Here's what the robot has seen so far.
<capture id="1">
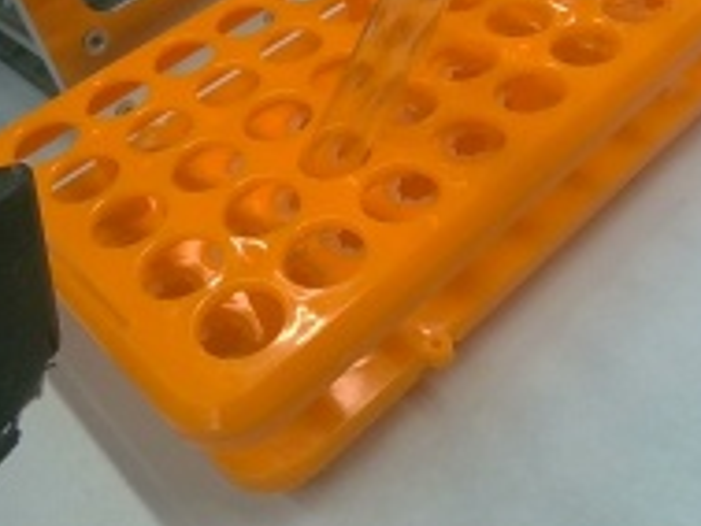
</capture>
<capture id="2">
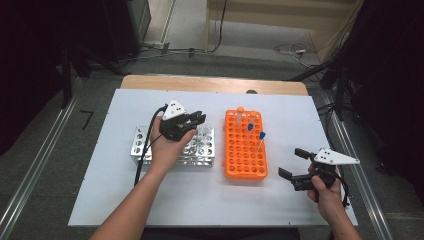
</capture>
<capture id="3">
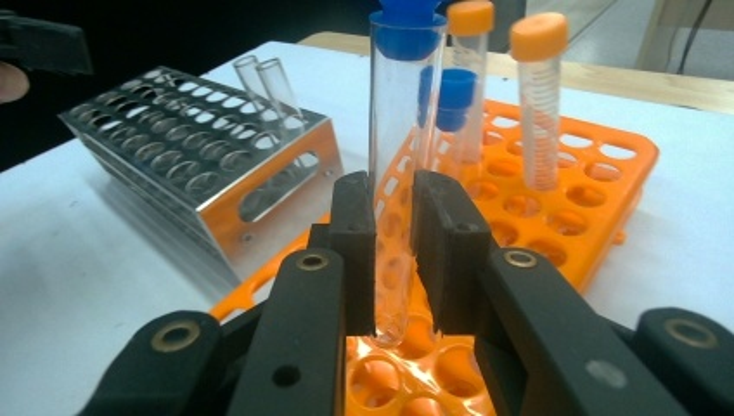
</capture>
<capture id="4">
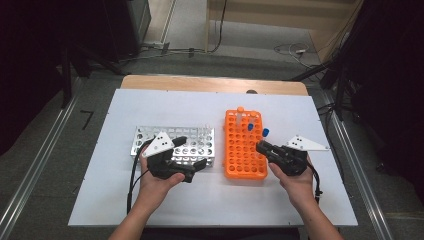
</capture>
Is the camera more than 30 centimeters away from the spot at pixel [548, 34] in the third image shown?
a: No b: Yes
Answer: a
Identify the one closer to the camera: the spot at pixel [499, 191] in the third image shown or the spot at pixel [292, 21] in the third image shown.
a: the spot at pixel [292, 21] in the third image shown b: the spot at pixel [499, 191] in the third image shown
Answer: b
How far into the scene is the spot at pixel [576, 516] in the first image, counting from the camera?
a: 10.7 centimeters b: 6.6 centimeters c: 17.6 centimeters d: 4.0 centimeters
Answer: c
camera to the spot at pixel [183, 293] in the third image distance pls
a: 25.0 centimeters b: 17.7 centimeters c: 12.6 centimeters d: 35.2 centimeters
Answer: a
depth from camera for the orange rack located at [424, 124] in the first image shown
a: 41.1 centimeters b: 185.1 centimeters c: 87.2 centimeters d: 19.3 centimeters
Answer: d
